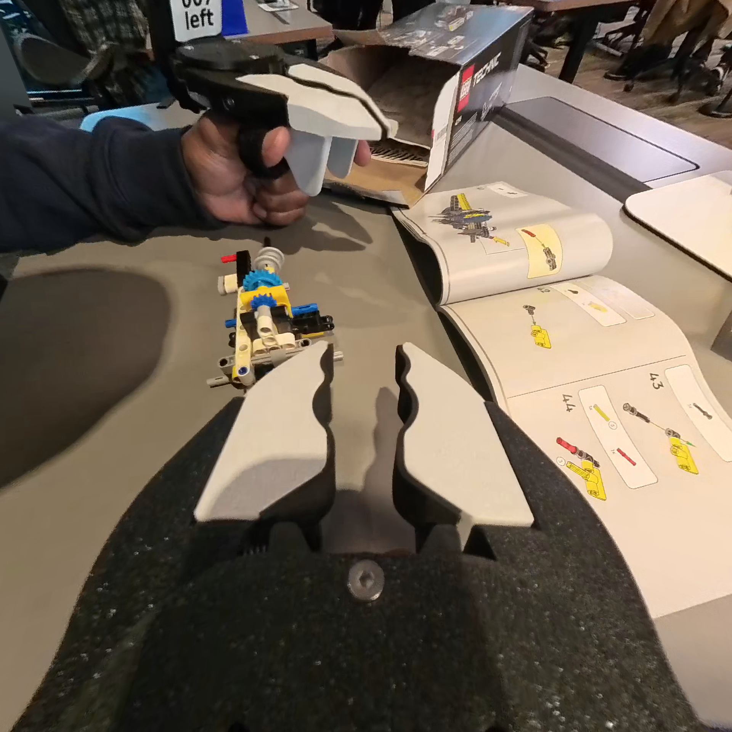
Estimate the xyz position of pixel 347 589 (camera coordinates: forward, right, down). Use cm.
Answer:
(4.9, -0.3, 3.6)

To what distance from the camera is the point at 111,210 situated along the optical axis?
268 millimetres

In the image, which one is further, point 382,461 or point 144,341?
point 144,341

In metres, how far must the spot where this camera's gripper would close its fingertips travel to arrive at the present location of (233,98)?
0.173

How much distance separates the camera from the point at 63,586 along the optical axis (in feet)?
0.470

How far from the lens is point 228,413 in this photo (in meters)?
0.087

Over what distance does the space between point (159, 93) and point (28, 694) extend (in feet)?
6.814

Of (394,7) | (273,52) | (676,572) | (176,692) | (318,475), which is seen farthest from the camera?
(394,7)

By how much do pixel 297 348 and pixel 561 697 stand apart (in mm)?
155

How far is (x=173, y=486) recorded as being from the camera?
67 millimetres

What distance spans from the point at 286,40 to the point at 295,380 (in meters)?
1.847

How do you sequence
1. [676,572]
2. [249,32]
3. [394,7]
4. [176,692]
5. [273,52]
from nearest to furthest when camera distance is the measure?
[176,692] < [676,572] < [273,52] < [249,32] < [394,7]

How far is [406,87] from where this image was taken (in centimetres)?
36.6

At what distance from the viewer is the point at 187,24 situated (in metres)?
0.203

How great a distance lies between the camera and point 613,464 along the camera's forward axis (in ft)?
0.529

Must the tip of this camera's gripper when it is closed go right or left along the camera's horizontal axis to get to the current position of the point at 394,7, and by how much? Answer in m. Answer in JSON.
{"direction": "right", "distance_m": 0.157}

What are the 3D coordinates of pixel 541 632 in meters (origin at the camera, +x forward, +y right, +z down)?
(0.045, 0.026, 0.039)

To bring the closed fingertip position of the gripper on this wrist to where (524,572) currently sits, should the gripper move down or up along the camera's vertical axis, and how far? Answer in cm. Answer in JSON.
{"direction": "down", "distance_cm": 4.6}

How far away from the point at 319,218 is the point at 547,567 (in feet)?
1.059

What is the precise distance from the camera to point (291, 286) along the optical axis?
0.255 metres

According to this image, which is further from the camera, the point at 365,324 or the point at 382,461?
the point at 365,324

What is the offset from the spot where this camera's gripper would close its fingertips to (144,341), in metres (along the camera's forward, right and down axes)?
(0.082, -0.163, -0.010)

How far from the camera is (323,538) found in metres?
0.150

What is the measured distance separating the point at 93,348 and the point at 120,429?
80 mm

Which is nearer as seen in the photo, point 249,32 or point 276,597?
point 276,597

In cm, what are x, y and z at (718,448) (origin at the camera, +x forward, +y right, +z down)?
(16.4, 18.8, 4.4)

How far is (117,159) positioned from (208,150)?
90 millimetres
